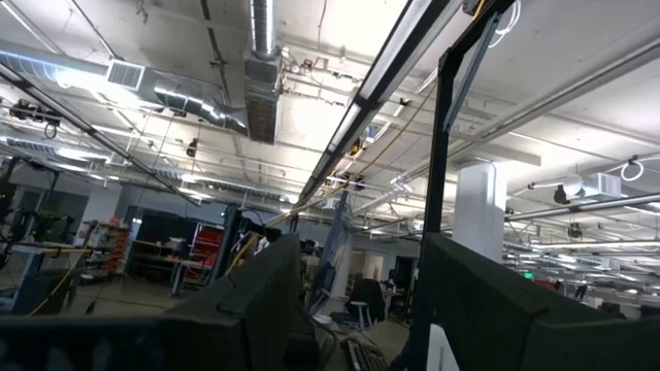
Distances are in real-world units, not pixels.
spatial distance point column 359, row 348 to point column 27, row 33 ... 167.6 inches
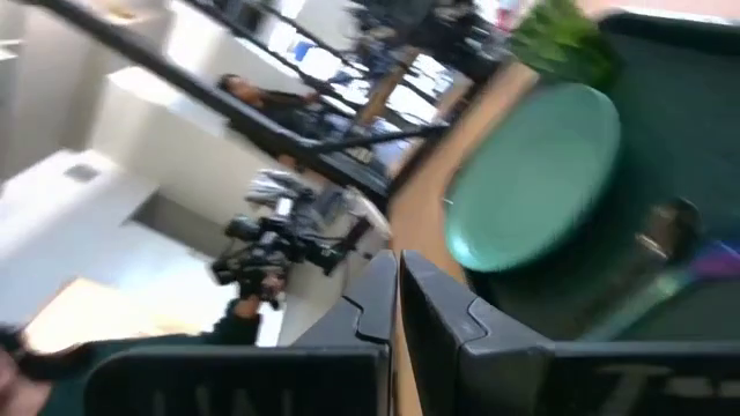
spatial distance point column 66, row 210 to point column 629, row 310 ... 159.1 inches
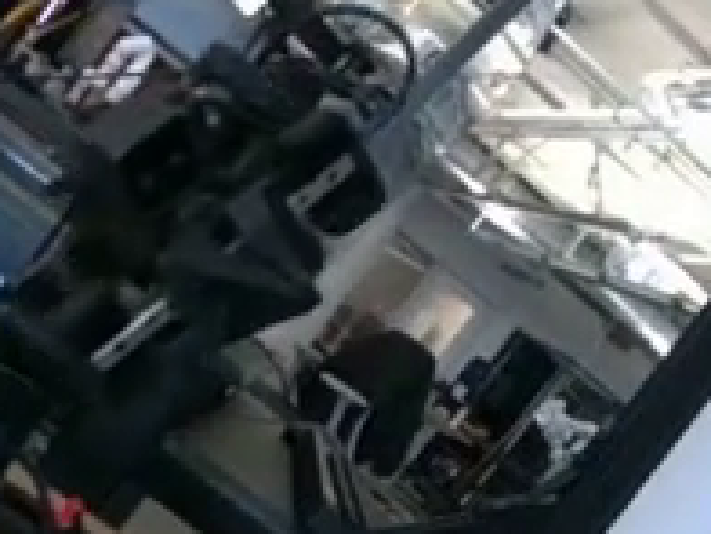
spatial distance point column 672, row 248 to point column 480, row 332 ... 36.5 inches
